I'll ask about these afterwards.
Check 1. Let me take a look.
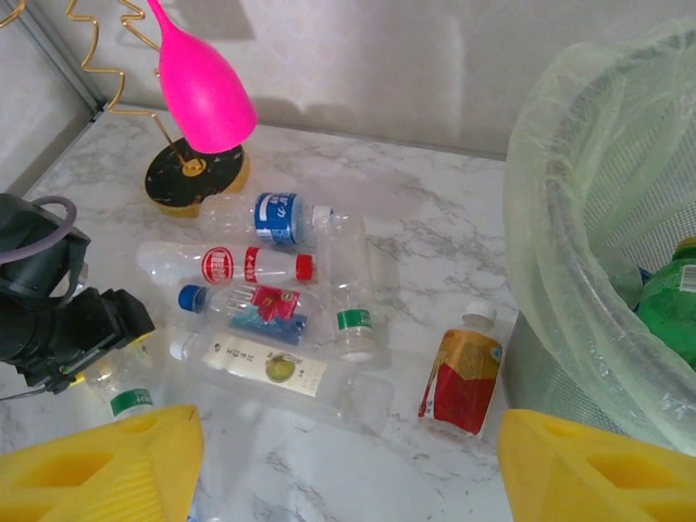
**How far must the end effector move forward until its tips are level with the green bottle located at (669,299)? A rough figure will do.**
20 cm

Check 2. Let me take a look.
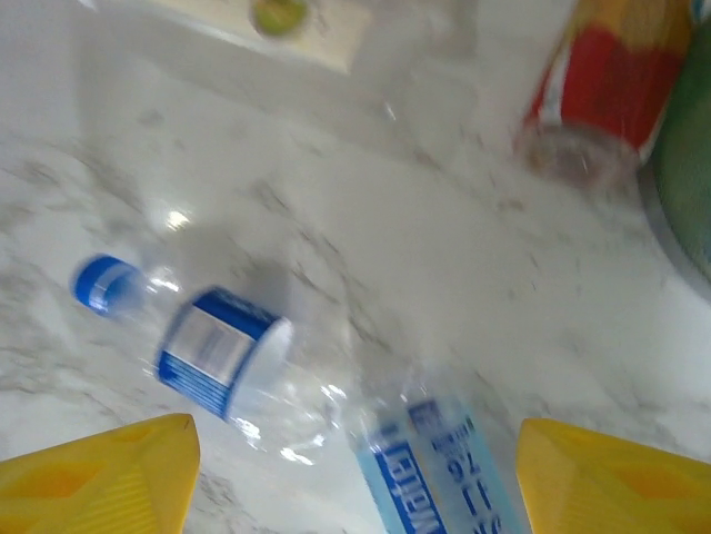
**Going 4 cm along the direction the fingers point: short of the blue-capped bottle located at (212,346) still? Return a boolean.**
true

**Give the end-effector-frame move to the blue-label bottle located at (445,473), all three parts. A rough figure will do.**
4 cm right, then 8 cm down, then 6 cm forward

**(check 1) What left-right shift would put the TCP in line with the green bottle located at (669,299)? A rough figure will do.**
23 cm right

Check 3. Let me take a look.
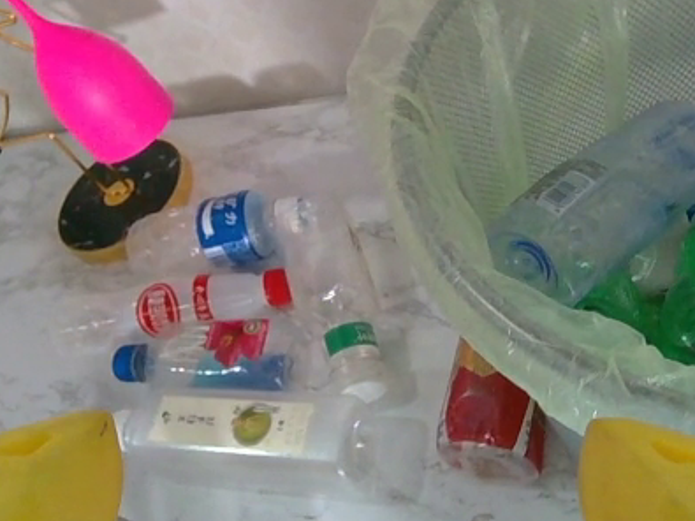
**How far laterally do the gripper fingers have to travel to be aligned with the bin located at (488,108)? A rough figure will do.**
6 cm right

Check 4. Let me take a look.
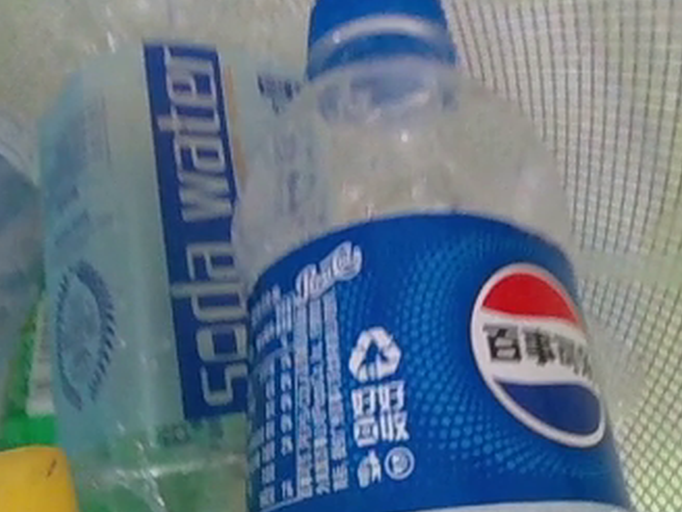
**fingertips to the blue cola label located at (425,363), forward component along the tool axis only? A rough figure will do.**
1 cm

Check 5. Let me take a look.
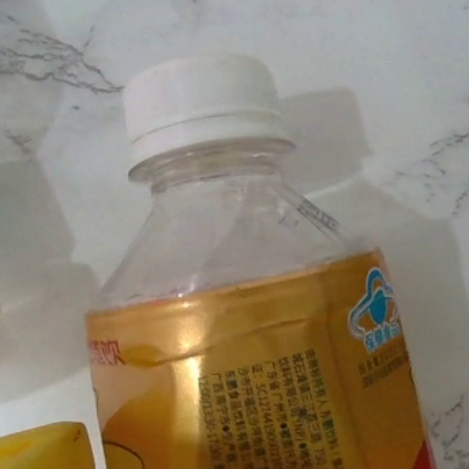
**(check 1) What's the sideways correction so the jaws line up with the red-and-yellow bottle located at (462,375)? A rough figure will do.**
10 cm right

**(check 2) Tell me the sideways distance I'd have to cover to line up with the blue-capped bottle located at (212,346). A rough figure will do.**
7 cm left

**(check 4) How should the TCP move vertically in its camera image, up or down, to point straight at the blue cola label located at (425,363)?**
up

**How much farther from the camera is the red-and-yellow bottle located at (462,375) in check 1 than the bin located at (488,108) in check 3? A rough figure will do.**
7 cm

